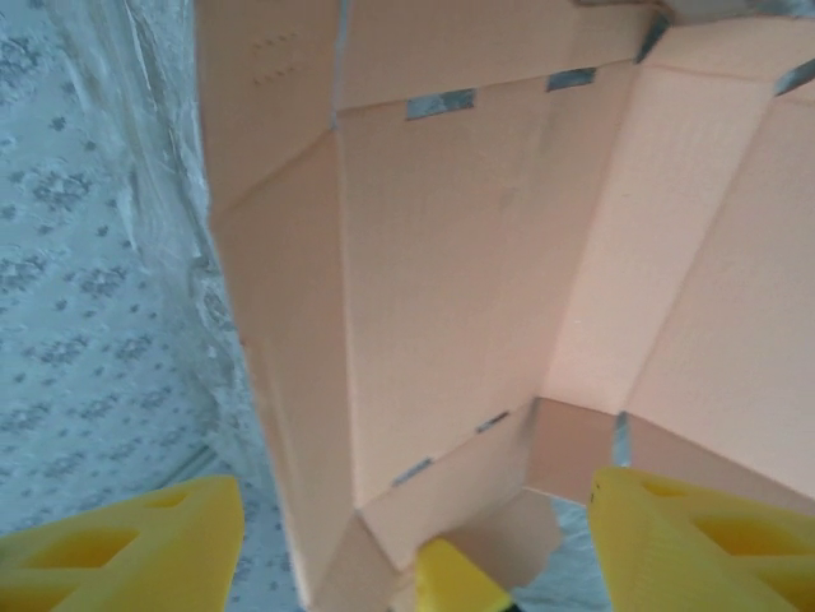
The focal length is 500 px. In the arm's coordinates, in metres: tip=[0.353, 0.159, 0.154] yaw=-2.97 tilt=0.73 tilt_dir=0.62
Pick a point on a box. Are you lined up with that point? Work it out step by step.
Box: at (485, 258)
Spot straight below the gripper: (658, 196)
Gap right in the image ≈ -0.030 m
Gap up in the image ≈ -0.001 m
Image right, in the arm's axes = (cos(yaw), sin(yaw)) = (cos(-2.97), sin(-2.97)) = (-0.985, -0.171)
Image up, in the arm's axes = (-sin(yaw), cos(yaw)) = (0.171, -0.985)
Move = gap right * image right + gap up * image up = -0.030 * (-0.985, -0.171) + (-0.001) * (0.171, -0.985) = (0.029, 0.006) m
Goal = tip + move = (0.353, 0.159) + (0.029, 0.006) = (0.382, 0.165) m
Distance to move = sqrt(0.029^2 + 0.006^2) = 0.030 m
Lined up (within 0.02 m)? 0.030 >= 0.02, so no
